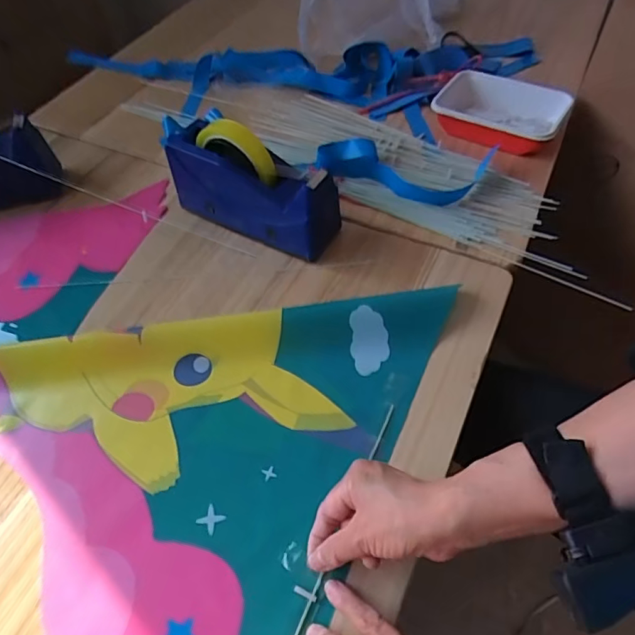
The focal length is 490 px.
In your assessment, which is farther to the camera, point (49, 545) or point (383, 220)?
point (383, 220)

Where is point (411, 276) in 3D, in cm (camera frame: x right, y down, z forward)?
(10.8, -4.8, 56.9)

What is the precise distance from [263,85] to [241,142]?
35.7cm

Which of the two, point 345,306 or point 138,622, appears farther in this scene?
point 345,306

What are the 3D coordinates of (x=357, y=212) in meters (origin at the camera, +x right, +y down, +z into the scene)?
(0.051, -0.132, 0.618)

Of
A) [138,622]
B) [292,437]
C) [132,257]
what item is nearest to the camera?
[138,622]

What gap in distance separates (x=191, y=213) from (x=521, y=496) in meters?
0.501

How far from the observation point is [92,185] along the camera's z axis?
0.701 metres

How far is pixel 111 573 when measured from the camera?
15.15 inches

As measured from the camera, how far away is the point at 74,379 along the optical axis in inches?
19.30

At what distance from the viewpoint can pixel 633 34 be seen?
1.896 feet

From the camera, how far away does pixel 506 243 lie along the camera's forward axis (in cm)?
57.1

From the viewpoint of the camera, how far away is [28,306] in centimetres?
56.3

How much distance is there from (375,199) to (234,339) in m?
0.265

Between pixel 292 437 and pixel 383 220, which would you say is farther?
pixel 383 220

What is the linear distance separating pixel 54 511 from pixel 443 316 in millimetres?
398

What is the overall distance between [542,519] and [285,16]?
1067mm

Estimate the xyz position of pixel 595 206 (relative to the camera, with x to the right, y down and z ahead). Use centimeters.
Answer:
(41.2, -16.4, 72.8)

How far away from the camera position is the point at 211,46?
1.160m

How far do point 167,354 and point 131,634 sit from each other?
0.778 ft

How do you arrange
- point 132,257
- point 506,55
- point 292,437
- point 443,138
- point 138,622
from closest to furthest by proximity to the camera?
point 138,622 → point 292,437 → point 132,257 → point 443,138 → point 506,55

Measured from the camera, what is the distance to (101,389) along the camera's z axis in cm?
48.5

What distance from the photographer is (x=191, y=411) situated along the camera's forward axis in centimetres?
47.0
